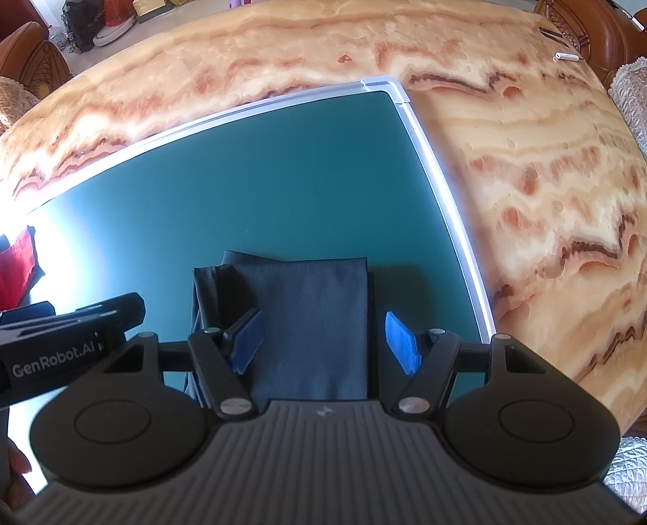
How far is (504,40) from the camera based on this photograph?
33.7 centimetres

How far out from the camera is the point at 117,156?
28.4 cm

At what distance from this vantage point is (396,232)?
260mm

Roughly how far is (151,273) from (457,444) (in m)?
0.277

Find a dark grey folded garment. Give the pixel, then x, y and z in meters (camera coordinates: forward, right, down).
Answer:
(311, 315), at (0.229, -0.012, 0.037)

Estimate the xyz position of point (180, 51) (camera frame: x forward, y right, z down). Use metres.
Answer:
(0.328, -0.223, -0.328)

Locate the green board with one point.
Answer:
(263, 173)

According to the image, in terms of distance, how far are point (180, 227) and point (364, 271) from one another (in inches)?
6.82

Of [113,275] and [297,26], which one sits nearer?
[113,275]

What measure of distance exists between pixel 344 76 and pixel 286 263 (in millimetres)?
234

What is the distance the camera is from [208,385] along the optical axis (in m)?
0.066

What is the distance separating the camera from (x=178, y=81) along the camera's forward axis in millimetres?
317

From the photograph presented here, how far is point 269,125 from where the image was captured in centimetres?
28.3

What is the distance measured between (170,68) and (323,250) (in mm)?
362

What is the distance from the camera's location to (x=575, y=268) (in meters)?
0.269

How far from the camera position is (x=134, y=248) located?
0.830ft

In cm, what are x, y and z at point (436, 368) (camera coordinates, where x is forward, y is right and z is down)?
(7.3, 2.9, 2.7)
